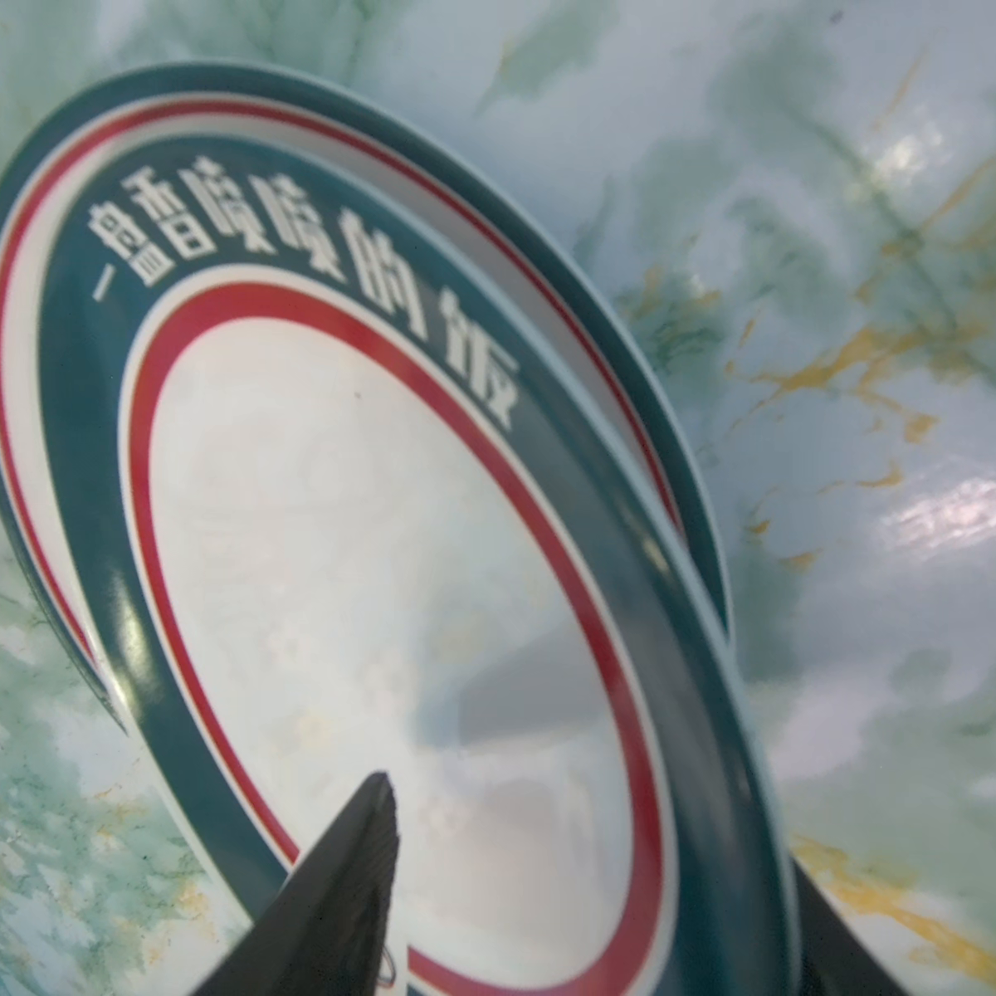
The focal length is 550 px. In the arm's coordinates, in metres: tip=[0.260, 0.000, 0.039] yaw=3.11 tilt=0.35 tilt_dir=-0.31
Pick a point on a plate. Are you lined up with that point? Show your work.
Plate: pixel (328, 500)
Going straight down, the gripper lands at: (583, 677)
Gap right in the picture ~ -0.050 m
Gap up in the picture ~ 0.037 m
Picture right, in the arm's axes = (cos(yaw), sin(yaw)) = (cos(3.11), sin(3.11)) = (-1.000, 0.032)
Picture up, in the arm's axes = (-sin(yaw), cos(yaw)) = (-0.032, -1.000)
Move = gap right * picture right + gap up * picture up = -0.050 * (-1.000, 0.032) + 0.037 * (-0.032, -1.000) = (0.049, -0.039) m
New position = tip + move = (0.260, 0.000) + (0.049, -0.039) = (0.309, -0.039) m
Distance to move = sqrt(0.049**2 + (-0.039)**2) = 0.063 m
Lined up (within 0.02 m)? 0.063 >= 0.02, so no
